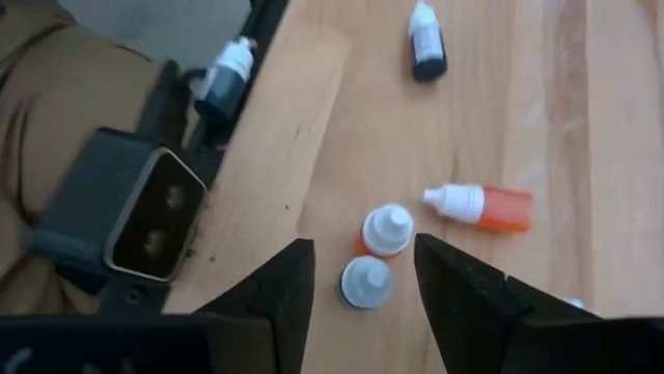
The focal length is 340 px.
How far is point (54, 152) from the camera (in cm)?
37.0
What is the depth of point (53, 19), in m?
0.457
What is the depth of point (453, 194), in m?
0.150
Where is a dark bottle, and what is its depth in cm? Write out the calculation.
Pixel: (224, 77)
Opposite edges: (208, 70), (244, 86)
Span in pixels = √((244 - 208)² + (86 - 70)²) = 39 px
True span ≈ 1.8 cm
Distance = focal length × true span / span in pixels = 340 × 1.8 / 39 = 15.7 cm
